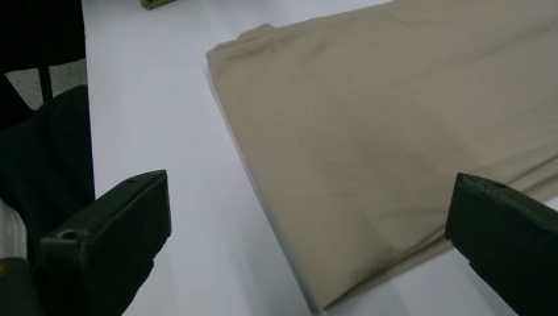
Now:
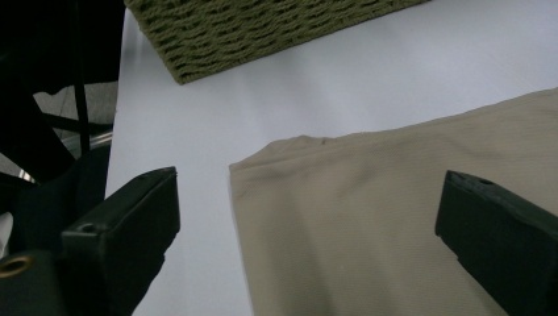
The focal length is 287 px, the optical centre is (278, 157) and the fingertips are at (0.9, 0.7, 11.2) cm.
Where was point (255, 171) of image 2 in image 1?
[231, 51]
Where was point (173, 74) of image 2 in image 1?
[140, 0]
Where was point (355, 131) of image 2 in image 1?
[311, 16]
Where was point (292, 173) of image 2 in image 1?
[262, 49]
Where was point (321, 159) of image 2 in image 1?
[285, 36]
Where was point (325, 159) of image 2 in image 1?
[288, 36]
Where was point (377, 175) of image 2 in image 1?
[332, 43]
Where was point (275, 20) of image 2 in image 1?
out of view
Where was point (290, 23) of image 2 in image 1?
out of view
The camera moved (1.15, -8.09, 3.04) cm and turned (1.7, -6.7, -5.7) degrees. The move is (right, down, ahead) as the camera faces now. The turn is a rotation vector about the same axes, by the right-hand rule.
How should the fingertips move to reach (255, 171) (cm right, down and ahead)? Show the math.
Same point in image 1: (231, 51)
Lens distortion: small
Without the rotation = (231, 51) rotated by (-1.7, 6.7, 5.7) degrees = (275, 59)
Shift in y = 59 - 171 = -112 px
Pixels from centre = 59 - 157 = -98 px
Depth = (focal length · move down - pixels from centre · move ahead) / shift = (287 · (-8.09) - (-98) · 3.04) / (-112) = (-2321.83 - (-297.92)) / (-112) = -2023.91 / (-112) = 18.1 cm
Right of the camera = (x - centre x) · depth / focal length = (255 - 278) · 18.1 / 287 = -1.5 cm
Down from the camera = (y - centre y) · depth / focal length = (171 - 157) · 18.1 / 287 = 0.9 cm
From the fingertips = (right, down, depth) - fingertips = (-1.5, 0.9, 18.1) - (0.9, 0.7, 11.2) = (-2.4, 0.2, 6.9) cm
Would closing now pinch that exact spot? no
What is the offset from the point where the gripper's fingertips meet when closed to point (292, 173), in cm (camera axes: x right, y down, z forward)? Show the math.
Same point in image 1: (262, 49)
Lens distortion: small
Without the rotation = (262, 49) rotated by (-1.7, 6.7, 5.7) degrees = (306, 59)
Shift in y = 59 - 173 = -114 px
Pixels from centre = 59 - 157 = -98 px
Depth = (focal length · move down - pixels from centre · move ahead) / shift = (287 · (-8.09) - (-98) · 3.04) / (-114) = (-2321.83 - (-297.92)) / (-114) = -2023.91 / (-114) = 17.8 cm
Right of the camera = (x - centre x) · depth / focal length = (292 - 278) · 17.8 / 287 = 0.9 cm
Down from the camera = (y - centre y) · depth / focal length = (173 - 157) · 17.8 / 287 = 1.0 cm
From the fingertips = (right, down, depth) - fingertips = (0.9, 1.0, 17.8) - (0.9, 0.7, 11.2) = (0.0, 0.3, 6.6) cm
Would closing now pinch that exact spot? no
